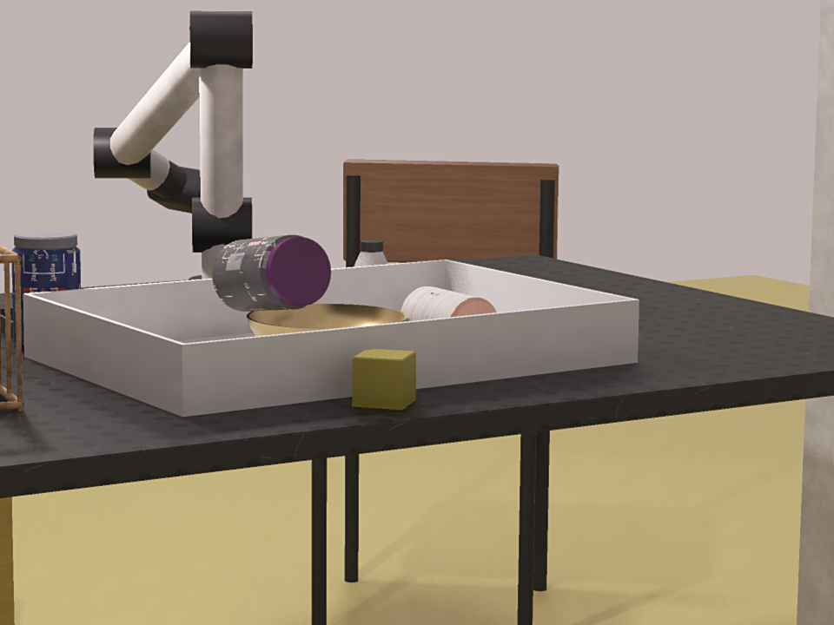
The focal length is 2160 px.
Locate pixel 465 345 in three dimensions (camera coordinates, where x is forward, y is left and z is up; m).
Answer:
(2.402, -0.054, -0.037)

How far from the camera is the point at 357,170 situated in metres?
4.227

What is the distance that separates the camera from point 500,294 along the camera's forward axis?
2.754 meters

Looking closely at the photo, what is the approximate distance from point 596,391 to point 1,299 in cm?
98.4

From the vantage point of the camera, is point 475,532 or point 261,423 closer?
point 261,423

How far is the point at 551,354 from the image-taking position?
2471mm

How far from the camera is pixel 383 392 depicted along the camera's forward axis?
2.256 m

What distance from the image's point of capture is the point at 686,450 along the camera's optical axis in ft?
18.248

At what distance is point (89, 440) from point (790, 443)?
149.53 inches

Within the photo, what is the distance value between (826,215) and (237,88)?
4.284 feet

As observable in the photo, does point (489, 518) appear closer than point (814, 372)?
No

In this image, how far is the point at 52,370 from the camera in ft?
8.076

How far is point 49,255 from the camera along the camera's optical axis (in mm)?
2563

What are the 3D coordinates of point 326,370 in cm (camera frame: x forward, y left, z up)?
(230.5, 9.7, -6.2)

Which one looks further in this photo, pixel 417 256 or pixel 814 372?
pixel 417 256

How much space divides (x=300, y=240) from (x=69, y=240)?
0.310 m

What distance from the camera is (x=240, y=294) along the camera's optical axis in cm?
250.7

